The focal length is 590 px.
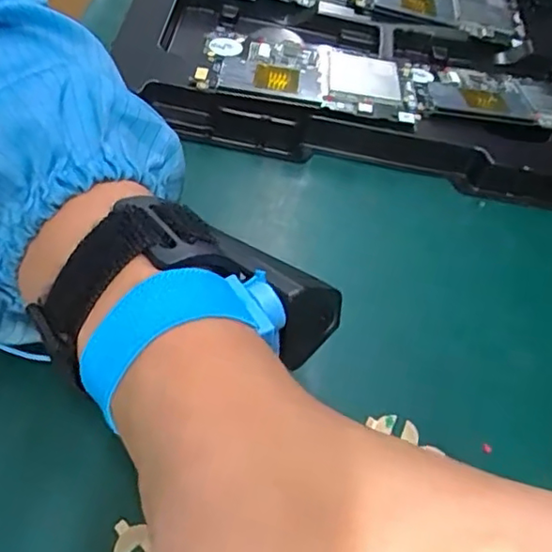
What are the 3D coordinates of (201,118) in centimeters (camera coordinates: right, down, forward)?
(-4.2, -8.8, 31.9)

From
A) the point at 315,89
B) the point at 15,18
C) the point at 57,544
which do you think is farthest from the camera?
the point at 315,89

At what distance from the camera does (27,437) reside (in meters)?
0.231

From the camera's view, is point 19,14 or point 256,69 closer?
point 19,14

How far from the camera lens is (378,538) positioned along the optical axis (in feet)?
0.363

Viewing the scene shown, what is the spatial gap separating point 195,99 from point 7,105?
13.8 centimetres

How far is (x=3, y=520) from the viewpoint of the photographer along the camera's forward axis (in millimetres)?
218

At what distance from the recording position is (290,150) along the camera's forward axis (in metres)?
0.324

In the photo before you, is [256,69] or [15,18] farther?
[256,69]

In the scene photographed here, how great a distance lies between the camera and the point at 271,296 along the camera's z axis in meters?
0.181

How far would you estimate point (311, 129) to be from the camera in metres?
0.323

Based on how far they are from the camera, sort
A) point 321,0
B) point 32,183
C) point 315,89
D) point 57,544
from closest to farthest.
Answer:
point 32,183
point 57,544
point 315,89
point 321,0

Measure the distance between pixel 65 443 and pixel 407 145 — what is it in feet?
0.748

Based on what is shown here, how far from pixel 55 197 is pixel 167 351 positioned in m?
0.074

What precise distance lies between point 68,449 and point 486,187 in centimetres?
25.1

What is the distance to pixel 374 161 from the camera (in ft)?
1.100

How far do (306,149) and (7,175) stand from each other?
0.594ft

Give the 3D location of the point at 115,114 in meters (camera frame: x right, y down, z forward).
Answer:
(-0.060, -0.060, 0.211)

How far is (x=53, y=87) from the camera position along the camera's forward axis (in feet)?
0.657

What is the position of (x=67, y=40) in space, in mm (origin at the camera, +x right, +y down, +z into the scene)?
(-95, -107, 254)

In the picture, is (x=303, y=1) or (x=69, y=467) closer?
(x=69, y=467)

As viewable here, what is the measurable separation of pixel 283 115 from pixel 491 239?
129mm

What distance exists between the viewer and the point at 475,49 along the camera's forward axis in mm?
388
